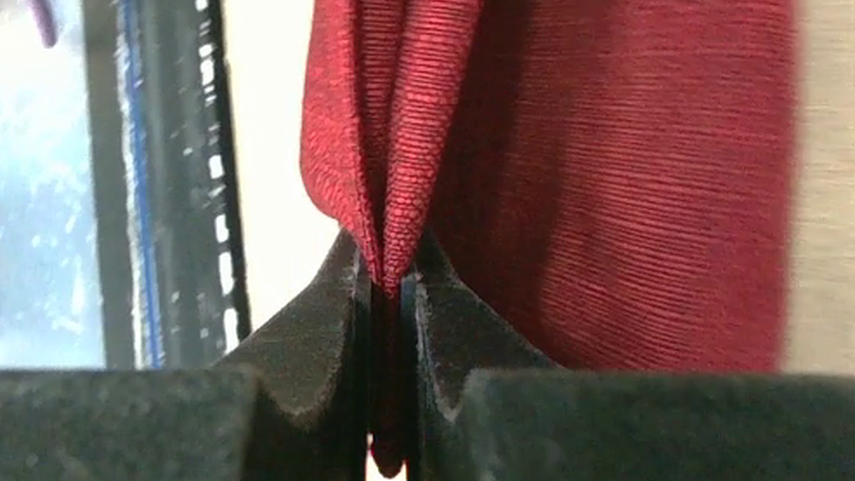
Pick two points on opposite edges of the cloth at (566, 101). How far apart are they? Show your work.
True size ≈ 7.2 cm
Opposite edges: (306, 101), (793, 101)
Apparent size = 793 - 306 = 487 px
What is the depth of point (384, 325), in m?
0.106
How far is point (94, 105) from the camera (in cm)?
33.1
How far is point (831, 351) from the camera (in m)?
0.108
